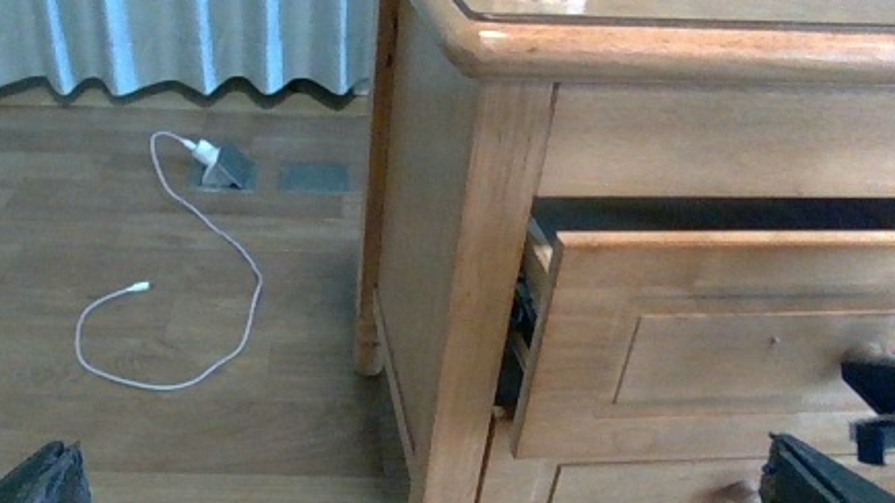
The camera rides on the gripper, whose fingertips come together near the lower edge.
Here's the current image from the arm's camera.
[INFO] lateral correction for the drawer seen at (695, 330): right
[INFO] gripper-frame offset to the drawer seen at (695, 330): right 20.6 cm / down 18.1 cm / forward 33.3 cm
